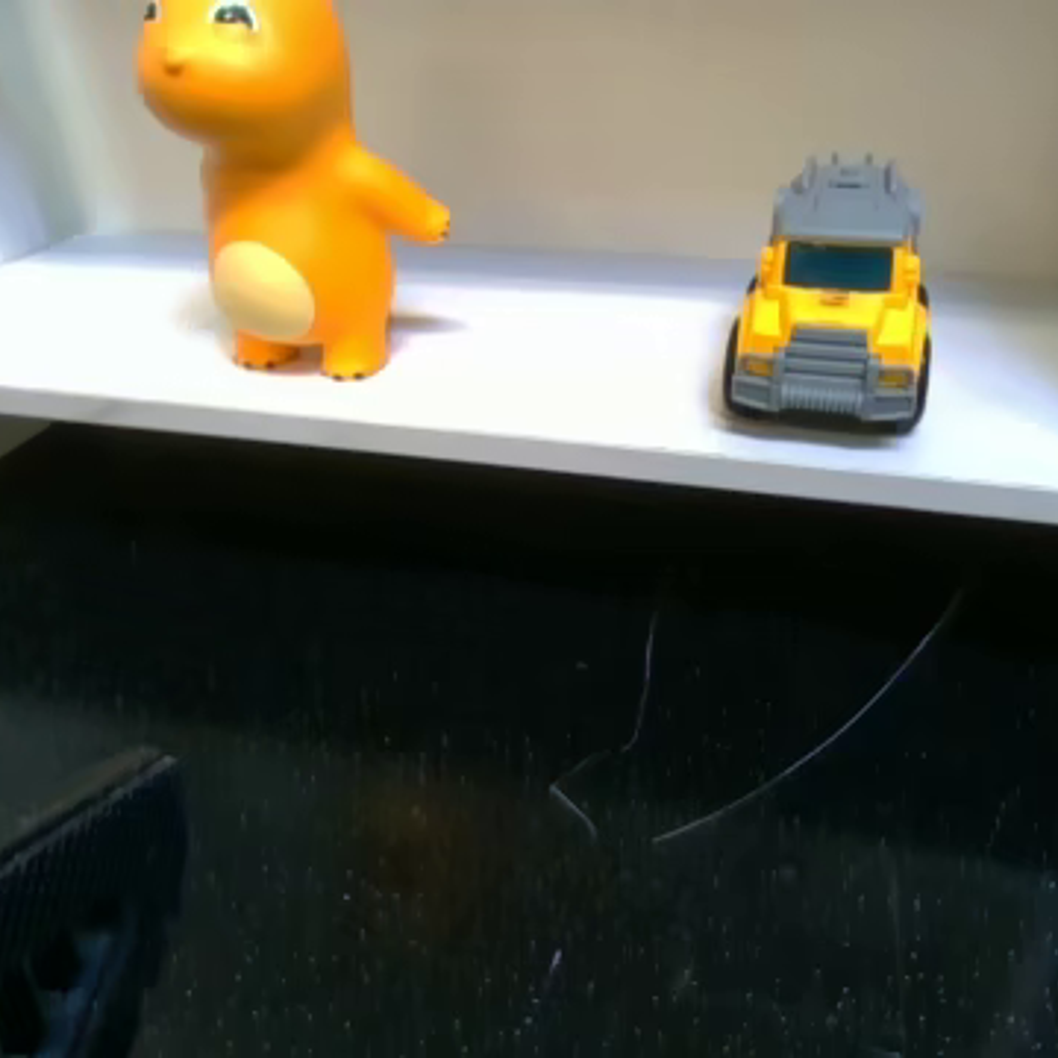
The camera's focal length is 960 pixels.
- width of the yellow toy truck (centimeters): 5.2
